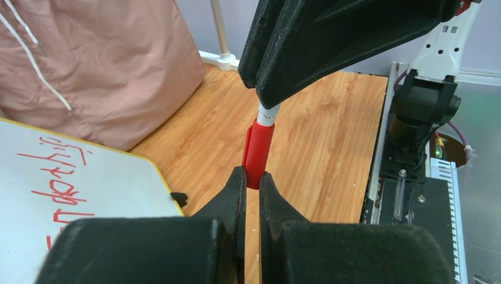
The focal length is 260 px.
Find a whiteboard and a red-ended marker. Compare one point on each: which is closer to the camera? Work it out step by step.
Whiteboard: at (70, 180), depth ≈ 30.9 cm
Red-ended marker: at (260, 132), depth ≈ 12.4 cm
Compare the depths: 12.4 < 30.9
Closer: red-ended marker
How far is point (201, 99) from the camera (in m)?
0.672
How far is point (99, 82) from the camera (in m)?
0.458
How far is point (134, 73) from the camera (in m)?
0.490
